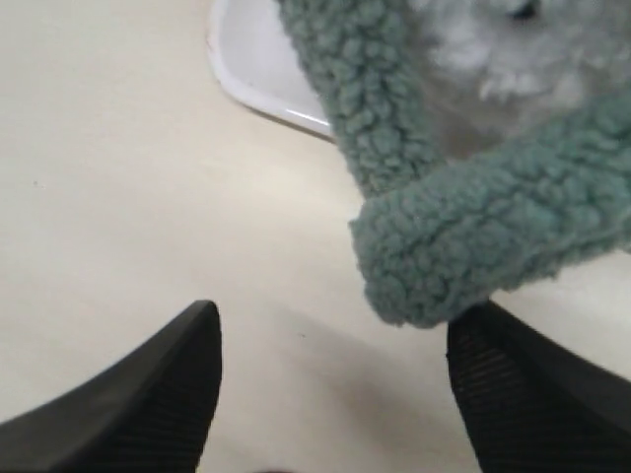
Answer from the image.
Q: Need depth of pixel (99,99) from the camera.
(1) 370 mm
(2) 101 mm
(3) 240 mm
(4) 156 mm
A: 3
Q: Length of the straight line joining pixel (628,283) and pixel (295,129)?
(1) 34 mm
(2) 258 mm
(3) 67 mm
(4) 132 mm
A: 4
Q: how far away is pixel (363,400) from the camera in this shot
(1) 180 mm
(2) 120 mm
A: 1
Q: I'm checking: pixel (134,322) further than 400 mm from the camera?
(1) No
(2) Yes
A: 1
